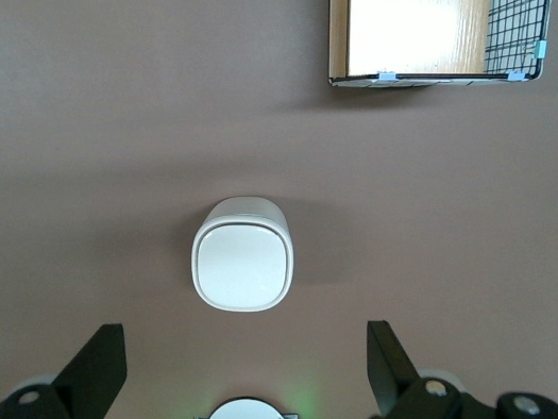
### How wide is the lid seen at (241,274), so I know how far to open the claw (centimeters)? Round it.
13 cm

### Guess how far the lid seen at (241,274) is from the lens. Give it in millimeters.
535 mm

